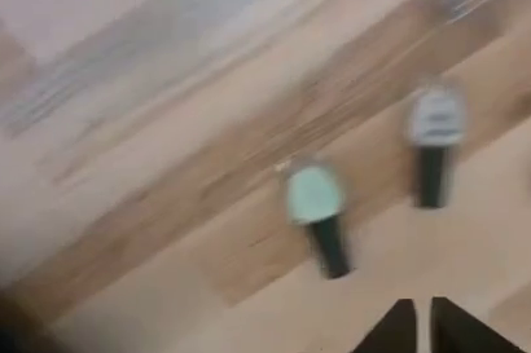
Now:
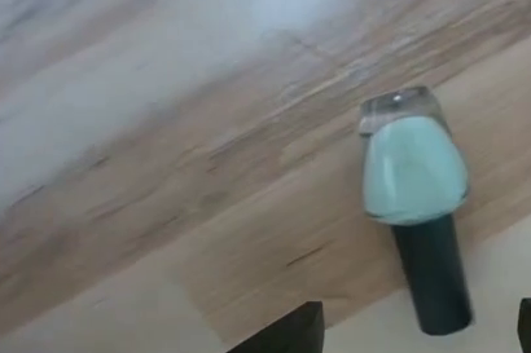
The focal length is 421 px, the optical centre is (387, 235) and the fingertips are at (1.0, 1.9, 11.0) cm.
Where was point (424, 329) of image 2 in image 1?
[328, 275]
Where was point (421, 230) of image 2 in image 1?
[321, 224]
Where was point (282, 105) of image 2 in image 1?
[240, 160]
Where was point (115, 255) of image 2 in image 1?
[152, 247]
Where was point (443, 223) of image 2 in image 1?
[330, 221]
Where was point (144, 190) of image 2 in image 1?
[166, 211]
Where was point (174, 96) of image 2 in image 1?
[179, 160]
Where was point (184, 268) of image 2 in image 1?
[191, 252]
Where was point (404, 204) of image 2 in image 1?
[309, 214]
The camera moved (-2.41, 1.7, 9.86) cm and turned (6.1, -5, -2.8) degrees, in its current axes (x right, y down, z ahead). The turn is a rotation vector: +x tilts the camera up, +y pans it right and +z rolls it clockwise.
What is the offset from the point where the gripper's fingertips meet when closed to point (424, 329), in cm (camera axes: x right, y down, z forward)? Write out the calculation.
Same point in image 1: (328, 275)
Lens distortion: small
Without the rotation = (328, 275) rotated by (-6.1, 5, 2.8) degrees = (362, 318)
Disparity in x = 362 - 424 = -62 px
Pixels from centre = 362 - 387 = -25 px
Depth = (focal length * move right - pixels from centre * move ahead) / disparity = (421 * (-2.41) - (-25) * 9.86) / (-62) = (-1014.61 - (-246.5)) / (-62) = -768.11 / (-62) = 12.4 cm
Right of the camera = (x - centre x) * depth / focal length = (424 - 387) * 12.4 / 421 = 1.1 cm
Down from the camera = (y - centre y) * depth / focal length = (329 - 235) * 12.4 / 421 = 2.8 cm
From the fingertips = (right, down, depth) - fingertips = (1.1, 2.8, 12.4) - (1.0, 1.9, 11.0) = (0.1, 0.9, 1.4) cm
Would closing now pinch that exact spot? maybe
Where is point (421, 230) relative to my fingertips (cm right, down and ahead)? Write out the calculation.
Same point in image 1: (321, 224)
Lens distortion: small
Without the rotation = (321, 224) rotated by (-6.1, 5, 2.8) degrees = (358, 266)
Disparity in x = 358 - 421 = -63 px
Pixels from centre = 358 - 387 = -29 px
Depth = (focal length * move right - pixels from centre * move ahead) / disparity = (421 * (-2.41) - (-29) * 9.86) / (-63) = (-1014.61 - (-285.94)) / (-63) = -728.67 / (-63) = 11.6 cm
Right of the camera = (x - centre x) * depth / focal length = (421 - 387) * 11.6 / 421 = 0.9 cm
Down from the camera = (y - centre y) * depth / focal length = (230 - 235) * 11.6 / 421 = -0.1 cm
From the fingertips = (right, down, depth) - fingertips = (0.9, -0.1, 11.6) - (1.0, 1.9, 11.0) = (-0.1, -2.0, 0.6) cm
Would closing now pinch that exact spot? maybe
